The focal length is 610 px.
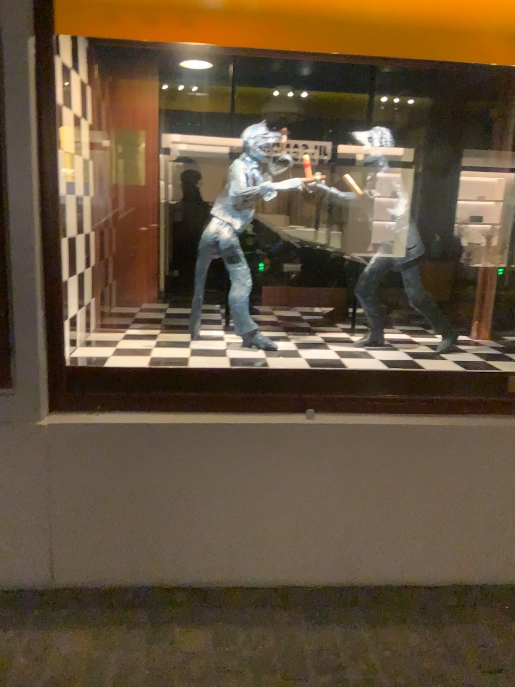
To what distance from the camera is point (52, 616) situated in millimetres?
2060

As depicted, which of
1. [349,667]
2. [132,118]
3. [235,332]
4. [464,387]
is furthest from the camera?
[132,118]

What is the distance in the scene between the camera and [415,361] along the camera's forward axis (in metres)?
2.39

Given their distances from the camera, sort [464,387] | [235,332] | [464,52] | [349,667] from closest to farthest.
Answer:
[349,667]
[464,52]
[464,387]
[235,332]

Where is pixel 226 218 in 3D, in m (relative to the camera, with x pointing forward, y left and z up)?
(2.14, 0.11, 0.44)

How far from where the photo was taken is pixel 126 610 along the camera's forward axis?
210 cm

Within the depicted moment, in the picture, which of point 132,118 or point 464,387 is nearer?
point 464,387

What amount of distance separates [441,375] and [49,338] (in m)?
1.44

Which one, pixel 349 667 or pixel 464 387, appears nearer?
pixel 349 667

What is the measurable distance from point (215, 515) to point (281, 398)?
1.61ft

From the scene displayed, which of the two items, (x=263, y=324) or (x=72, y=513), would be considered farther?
(x=263, y=324)

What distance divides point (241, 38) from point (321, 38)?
0.26 m

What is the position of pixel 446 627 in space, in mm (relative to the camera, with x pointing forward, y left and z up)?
(2112, -658, -986)

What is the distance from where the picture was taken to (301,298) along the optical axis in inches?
152

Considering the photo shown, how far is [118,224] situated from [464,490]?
1.98 meters

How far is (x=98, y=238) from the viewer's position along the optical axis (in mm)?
2952

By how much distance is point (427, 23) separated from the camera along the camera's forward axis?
201 centimetres

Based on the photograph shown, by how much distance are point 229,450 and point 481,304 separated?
1.55m

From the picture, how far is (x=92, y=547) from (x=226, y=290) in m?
1.12

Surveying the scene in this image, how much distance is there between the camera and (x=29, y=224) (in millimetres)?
1938

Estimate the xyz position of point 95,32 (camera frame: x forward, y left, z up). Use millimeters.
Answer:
(1943, 519, 994)

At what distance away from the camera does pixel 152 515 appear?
220 cm

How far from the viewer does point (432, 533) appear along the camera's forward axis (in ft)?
7.63
